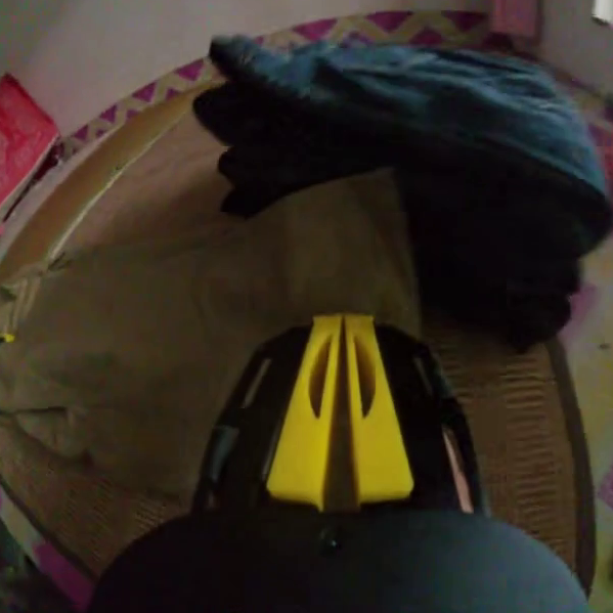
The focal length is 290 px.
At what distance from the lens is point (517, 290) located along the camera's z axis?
0.23 meters

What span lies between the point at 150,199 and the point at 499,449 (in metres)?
0.85

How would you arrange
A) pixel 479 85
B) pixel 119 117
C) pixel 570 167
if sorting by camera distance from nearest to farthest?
pixel 570 167 → pixel 479 85 → pixel 119 117

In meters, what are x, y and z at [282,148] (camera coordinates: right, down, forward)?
(-0.028, -0.169, 0.289)

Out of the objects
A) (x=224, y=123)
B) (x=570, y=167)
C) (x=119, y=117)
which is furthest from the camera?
(x=119, y=117)

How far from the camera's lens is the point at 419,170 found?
21.7 cm

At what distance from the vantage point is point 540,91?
0.690ft

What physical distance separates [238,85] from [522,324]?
40.3cm

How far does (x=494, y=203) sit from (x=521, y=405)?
19.6cm

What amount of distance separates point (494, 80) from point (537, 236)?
0.21m

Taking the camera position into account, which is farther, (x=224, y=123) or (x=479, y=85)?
(x=224, y=123)

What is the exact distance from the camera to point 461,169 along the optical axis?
195mm

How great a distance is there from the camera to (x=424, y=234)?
0.821 ft

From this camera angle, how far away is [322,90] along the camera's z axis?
245 mm

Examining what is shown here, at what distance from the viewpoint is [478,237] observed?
0.22m

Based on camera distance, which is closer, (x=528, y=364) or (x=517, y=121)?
(x=517, y=121)

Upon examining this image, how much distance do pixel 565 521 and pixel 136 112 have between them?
10.543ft

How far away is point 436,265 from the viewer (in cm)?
26.5

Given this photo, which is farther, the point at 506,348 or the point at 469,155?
the point at 506,348

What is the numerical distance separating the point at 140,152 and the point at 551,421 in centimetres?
144.8

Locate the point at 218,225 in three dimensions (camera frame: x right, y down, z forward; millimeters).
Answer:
(-155, -140, 489)

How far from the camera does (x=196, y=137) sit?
34.46 inches

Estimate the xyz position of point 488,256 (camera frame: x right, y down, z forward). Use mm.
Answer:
(160, -46, 224)
